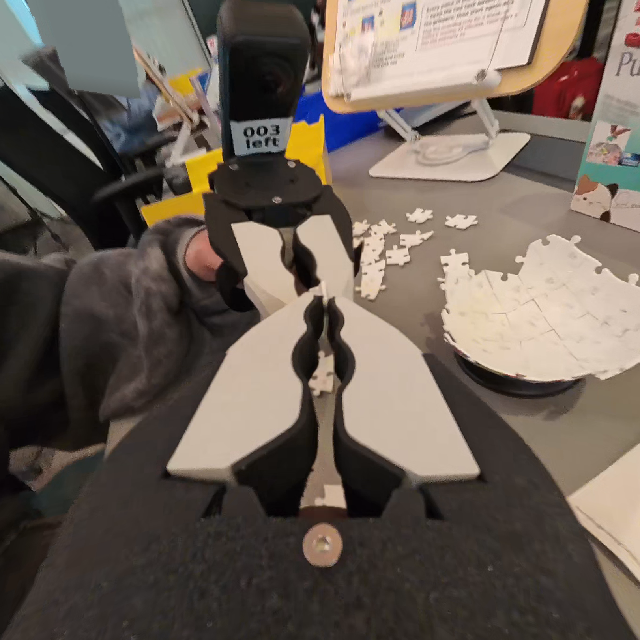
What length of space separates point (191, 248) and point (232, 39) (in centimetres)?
15.6

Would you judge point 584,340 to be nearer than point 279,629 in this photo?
No

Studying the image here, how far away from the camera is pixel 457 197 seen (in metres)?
0.445

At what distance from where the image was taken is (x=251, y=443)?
0.068m

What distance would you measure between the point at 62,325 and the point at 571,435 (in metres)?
0.455

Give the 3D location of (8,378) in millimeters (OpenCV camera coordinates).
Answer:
(-310, 60, 323)

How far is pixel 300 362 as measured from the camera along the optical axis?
95 mm

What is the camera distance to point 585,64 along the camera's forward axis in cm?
189.8

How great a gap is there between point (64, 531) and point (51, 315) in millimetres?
370

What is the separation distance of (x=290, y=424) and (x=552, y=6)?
0.485 m

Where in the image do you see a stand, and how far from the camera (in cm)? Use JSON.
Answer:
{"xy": [579, 24], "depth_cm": 31.2}

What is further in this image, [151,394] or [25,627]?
[151,394]

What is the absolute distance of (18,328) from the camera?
32.3cm

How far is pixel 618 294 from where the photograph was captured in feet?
0.682

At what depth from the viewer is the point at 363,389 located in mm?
82

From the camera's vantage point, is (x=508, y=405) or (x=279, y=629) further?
(x=508, y=405)

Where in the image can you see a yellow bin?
(202, 176)

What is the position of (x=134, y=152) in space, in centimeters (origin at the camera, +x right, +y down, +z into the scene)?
(-80.9, -73.1, 142.3)

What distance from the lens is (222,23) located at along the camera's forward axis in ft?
0.491
